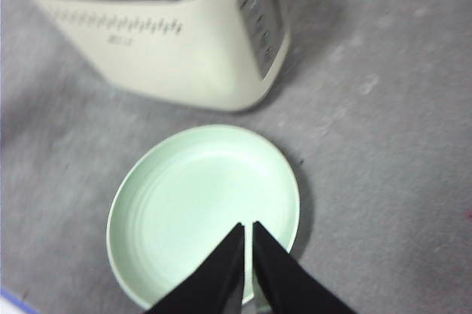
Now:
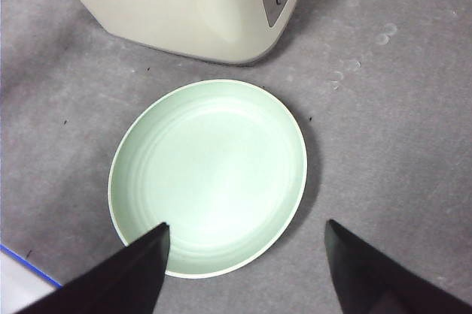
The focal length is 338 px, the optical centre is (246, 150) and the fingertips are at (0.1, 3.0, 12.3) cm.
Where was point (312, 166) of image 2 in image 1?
[304, 207]
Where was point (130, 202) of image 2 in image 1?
[128, 244]
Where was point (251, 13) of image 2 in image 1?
[244, 68]
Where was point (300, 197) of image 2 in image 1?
[294, 238]
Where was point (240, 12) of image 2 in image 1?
[234, 67]
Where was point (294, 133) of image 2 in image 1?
[287, 175]
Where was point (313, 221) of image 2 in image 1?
[307, 261]
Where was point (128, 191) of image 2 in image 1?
[126, 233]
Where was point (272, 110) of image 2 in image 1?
[265, 153]
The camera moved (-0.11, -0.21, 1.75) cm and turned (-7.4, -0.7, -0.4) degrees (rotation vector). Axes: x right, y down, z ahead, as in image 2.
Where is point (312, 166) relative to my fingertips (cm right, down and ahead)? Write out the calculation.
Same point in image 1: (304, 207)
Lens distortion: small
Corrected for the turn = (304, 207) rotated by (7.4, 0.7, 0.4) degrees = (307, 163)
Disparity in x = 307 - 312 = -5 px, too small to triangulate
Depth by eye ~ 32.6 cm
Right of the camera = (x - centre x) * depth / focal length = (312 - 246) * 32.6 / 338 = 6.4 cm
Down from the camera = (y - centre y) * depth / focal length = (166 - 150) * 32.6 / 338 = 1.5 cm
Offset = (right, down, depth) - fingertips = (6.4, 1.5, 32.6) - (0.1, 3.0, 12.3) = (6.3, -1.5, 20.3) cm
Between the fingers? no
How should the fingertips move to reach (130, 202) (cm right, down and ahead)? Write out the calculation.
Same point in image 1: (128, 244)
Lens distortion: small
Corrected for the turn = (128, 244) rotated by (7.4, 0.7, 0.4) degrees = (135, 197)
Disparity in x = 135 - 130 = 5 px, too small to triangulate
Depth by eye ~ 34.3 cm
Right of the camera = (x - centre x) * depth / focal length = (130 - 246) * 34.3 / 338 = -11.8 cm
Down from the camera = (y - centre y) * depth / focal length = (202 - 150) * 34.3 / 338 = 5.3 cm
Offset = (right, down, depth) - fingertips = (-11.8, 5.3, 34.3) - (0.1, 3.0, 12.3) = (-11.9, 2.3, 22.0) cm
Between the fingers? no
